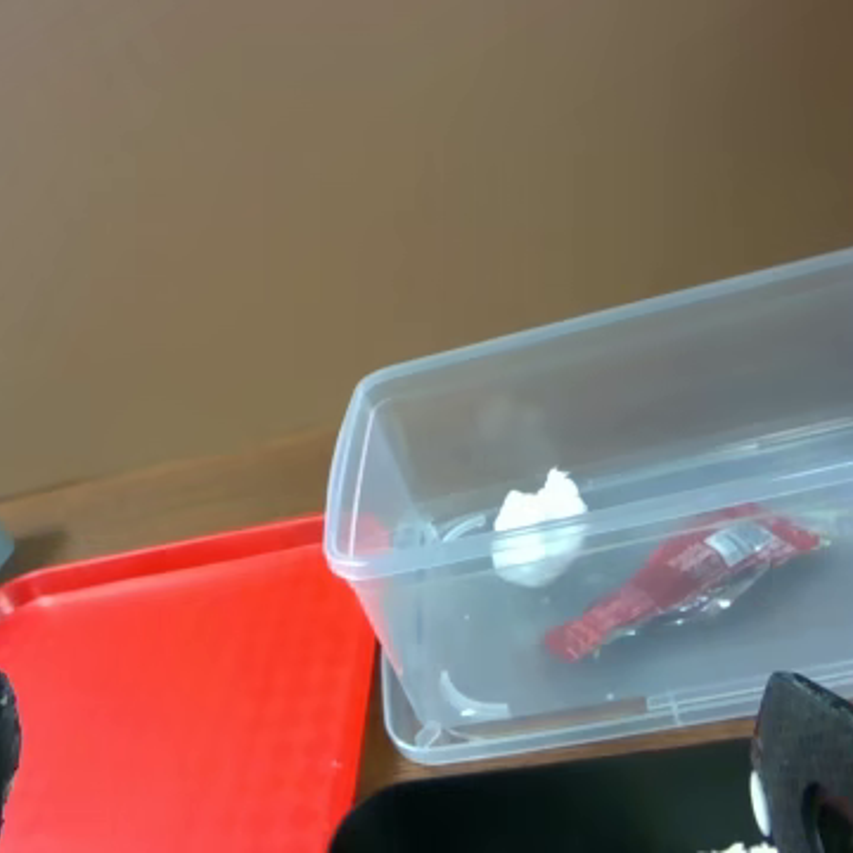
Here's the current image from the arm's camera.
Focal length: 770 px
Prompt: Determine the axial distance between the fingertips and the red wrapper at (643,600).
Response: 0.198 meters

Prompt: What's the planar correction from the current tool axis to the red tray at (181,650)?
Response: 0.116 meters to the left, 0.221 meters down

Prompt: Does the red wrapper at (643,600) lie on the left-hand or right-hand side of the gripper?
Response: right

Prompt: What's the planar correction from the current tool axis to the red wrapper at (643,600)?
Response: 0.109 meters to the right, 0.135 meters down

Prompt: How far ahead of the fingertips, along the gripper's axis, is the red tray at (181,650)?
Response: 0.264 meters

